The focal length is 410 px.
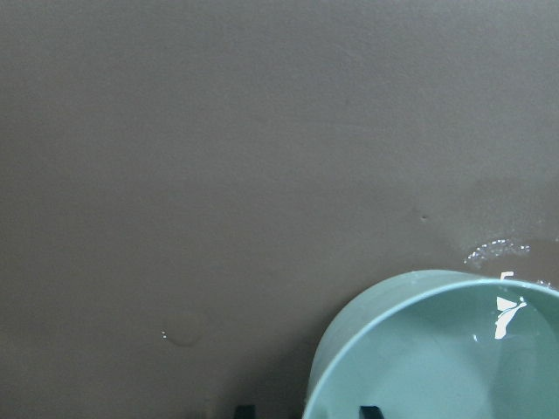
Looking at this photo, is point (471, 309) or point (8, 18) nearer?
point (8, 18)

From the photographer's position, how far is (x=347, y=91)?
0.514 ft

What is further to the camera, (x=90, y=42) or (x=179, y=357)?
(x=179, y=357)

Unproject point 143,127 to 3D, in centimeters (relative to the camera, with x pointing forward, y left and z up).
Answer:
(15.4, 5.2, 3.2)

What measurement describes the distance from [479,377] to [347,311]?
0.216 feet

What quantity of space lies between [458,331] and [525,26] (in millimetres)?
124

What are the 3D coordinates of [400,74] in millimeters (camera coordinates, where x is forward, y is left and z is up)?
(157, -47, 53)

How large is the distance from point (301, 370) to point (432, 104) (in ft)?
0.40

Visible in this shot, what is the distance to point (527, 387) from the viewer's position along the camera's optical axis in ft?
0.57

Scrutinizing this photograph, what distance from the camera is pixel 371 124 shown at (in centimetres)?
15.9

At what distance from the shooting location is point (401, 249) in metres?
0.17

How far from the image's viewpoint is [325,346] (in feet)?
0.53

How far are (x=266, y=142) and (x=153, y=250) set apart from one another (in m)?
0.06

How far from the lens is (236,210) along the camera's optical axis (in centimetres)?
16.2

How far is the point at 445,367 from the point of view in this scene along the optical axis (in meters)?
0.17

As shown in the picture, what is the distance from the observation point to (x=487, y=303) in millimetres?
168
